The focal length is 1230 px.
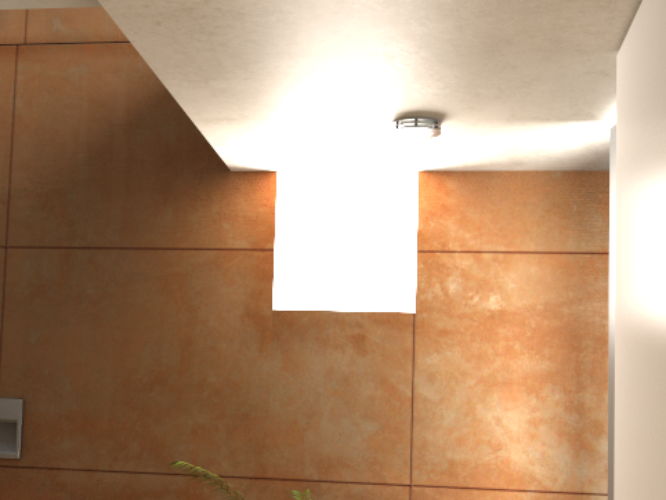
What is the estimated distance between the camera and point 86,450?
5.19m

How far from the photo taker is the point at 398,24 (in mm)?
3406

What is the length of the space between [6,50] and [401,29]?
2658mm

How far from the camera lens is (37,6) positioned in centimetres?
415

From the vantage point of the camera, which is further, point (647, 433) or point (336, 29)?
point (336, 29)

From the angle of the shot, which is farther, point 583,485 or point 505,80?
point 583,485

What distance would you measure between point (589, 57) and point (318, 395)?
2.03m

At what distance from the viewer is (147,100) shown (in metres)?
5.40

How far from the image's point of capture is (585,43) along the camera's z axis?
3.56 metres

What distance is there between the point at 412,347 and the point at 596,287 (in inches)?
30.5

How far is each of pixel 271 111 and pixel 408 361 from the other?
135 centimetres

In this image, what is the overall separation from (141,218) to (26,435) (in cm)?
108

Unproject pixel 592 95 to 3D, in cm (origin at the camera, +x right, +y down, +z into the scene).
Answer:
(83, -49, 409)

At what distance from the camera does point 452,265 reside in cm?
518

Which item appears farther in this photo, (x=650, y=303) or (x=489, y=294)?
(x=489, y=294)

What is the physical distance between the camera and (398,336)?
515 cm

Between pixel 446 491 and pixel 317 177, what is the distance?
1.46 metres

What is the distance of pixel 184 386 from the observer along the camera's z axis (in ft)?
17.0

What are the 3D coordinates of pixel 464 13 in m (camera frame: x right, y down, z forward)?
(0.34, -0.62, 3.32)

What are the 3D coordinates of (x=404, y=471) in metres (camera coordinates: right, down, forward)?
(0.29, 0.91, 5.07)

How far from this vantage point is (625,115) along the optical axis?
342cm

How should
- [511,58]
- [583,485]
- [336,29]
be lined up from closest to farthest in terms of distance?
[336,29], [511,58], [583,485]

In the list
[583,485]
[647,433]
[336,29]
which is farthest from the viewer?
[583,485]
